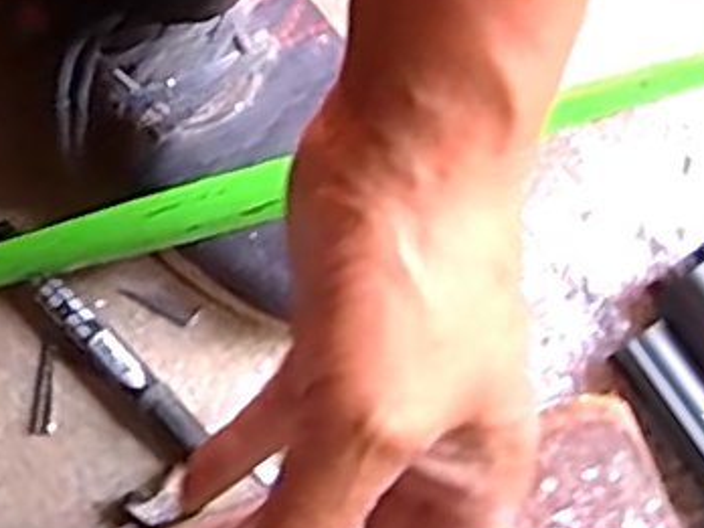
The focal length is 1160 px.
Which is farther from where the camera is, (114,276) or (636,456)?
(114,276)

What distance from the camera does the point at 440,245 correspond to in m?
0.271

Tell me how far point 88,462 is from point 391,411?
0.237 meters

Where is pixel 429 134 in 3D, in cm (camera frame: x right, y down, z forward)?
(1.8, -3.0, 27.0)

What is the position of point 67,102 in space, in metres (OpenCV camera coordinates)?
(-0.104, -0.059, 0.427)

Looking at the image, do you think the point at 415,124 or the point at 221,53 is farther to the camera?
the point at 221,53

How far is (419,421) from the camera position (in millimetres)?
271

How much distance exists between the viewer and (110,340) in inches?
18.36

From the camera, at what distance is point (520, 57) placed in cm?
26.3

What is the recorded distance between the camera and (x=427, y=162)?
271mm

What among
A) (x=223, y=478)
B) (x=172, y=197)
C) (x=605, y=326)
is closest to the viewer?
(x=223, y=478)

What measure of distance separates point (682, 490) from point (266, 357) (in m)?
0.177

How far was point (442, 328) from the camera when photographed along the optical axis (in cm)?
27.1

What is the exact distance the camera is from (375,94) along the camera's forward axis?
0.280 metres

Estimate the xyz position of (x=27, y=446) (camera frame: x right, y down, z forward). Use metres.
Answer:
(-0.130, 0.073, 0.472)

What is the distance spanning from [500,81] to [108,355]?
0.832 ft

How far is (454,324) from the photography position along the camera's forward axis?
0.273 metres

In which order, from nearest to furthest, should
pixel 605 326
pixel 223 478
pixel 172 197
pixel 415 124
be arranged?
pixel 415 124
pixel 223 478
pixel 172 197
pixel 605 326

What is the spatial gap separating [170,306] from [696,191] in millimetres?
230

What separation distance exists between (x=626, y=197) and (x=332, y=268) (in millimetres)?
255

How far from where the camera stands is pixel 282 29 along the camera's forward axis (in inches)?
18.08

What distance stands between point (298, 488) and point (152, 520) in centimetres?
19.5

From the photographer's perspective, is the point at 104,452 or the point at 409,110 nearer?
the point at 409,110
